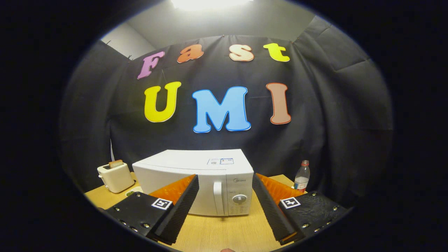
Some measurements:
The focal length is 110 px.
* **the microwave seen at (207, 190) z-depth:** 270 millimeters
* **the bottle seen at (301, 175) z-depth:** 327 millimeters
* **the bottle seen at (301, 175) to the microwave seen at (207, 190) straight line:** 338 millimeters
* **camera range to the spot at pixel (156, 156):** 410 millimeters
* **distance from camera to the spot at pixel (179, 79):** 694 millimeters
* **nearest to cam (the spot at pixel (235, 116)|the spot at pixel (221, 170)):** the spot at pixel (221, 170)
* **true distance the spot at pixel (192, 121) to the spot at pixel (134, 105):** 552 millimeters
